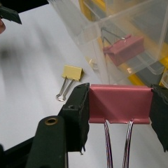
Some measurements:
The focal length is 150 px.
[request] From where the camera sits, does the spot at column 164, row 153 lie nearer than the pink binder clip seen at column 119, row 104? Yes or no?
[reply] no
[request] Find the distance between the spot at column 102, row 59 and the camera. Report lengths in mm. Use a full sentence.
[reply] The camera sees the spot at column 102, row 59 at a depth of 128 mm.
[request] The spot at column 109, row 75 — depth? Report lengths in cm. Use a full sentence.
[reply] The spot at column 109, row 75 sits 14.9 cm from the camera.
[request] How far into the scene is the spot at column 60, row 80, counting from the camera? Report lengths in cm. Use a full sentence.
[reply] The depth of the spot at column 60, row 80 is 33.7 cm.
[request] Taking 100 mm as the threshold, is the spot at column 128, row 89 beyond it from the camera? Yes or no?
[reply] no
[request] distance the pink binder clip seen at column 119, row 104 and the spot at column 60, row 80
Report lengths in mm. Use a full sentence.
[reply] From the pink binder clip seen at column 119, row 104 to the spot at column 60, row 80 it is 262 mm.
